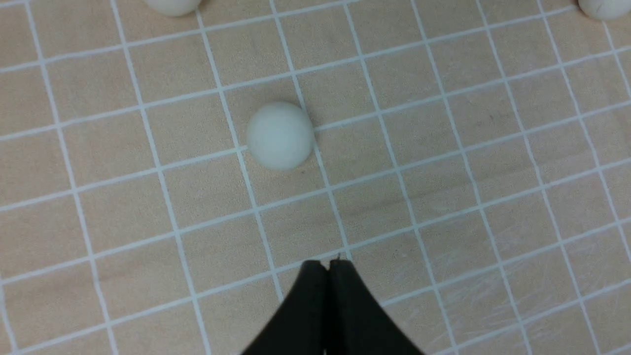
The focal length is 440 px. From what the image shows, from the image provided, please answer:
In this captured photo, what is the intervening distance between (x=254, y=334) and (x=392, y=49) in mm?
205

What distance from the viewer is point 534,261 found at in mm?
299

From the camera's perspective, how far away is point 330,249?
0.907ft

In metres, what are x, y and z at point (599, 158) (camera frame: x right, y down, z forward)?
(0.201, -0.018, 0.319)

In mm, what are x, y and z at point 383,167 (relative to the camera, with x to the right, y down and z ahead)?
(43, -10, 291)

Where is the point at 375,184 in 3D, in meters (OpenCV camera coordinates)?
(0.038, 0.001, 0.288)

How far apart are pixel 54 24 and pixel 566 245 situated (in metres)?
0.357

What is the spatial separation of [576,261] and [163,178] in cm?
27.6

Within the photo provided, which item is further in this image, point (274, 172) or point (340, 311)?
point (274, 172)

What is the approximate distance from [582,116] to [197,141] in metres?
0.269

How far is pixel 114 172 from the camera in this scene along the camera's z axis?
262 mm

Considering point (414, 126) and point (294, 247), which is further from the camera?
point (414, 126)

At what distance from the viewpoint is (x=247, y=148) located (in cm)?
27.7

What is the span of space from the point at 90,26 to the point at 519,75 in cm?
28.6

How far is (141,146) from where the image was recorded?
26.7cm

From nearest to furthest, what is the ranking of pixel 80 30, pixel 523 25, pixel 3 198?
pixel 3 198 < pixel 80 30 < pixel 523 25

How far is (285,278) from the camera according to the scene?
0.884ft

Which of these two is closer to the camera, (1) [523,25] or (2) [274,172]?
(2) [274,172]

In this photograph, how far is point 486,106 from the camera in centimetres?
31.0

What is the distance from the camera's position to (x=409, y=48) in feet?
1.005

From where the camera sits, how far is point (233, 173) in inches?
10.76

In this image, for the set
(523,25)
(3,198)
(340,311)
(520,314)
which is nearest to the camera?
(340,311)

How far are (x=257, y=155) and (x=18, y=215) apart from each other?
13.7cm
